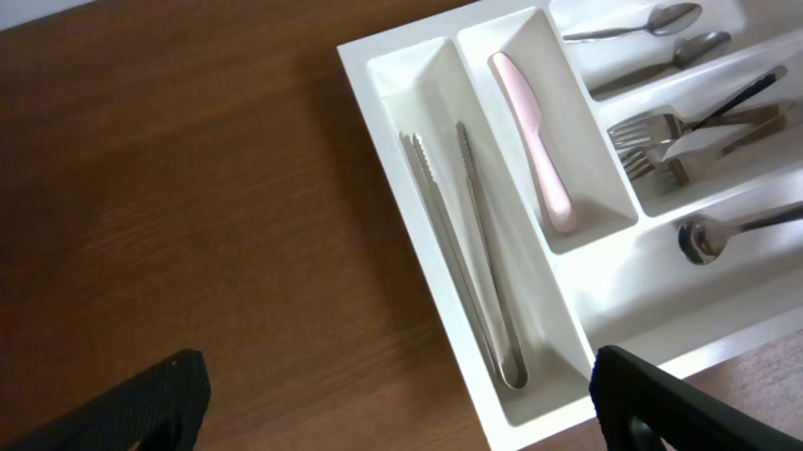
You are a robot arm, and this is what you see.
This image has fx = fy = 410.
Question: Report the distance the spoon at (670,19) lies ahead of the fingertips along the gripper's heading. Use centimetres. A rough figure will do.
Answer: ~36 centimeters

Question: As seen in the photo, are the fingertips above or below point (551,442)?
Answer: above

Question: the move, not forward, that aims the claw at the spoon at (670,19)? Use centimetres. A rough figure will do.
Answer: 25 centimeters right; 8 centimeters up

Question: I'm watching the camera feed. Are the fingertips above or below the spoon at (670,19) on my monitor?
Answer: below

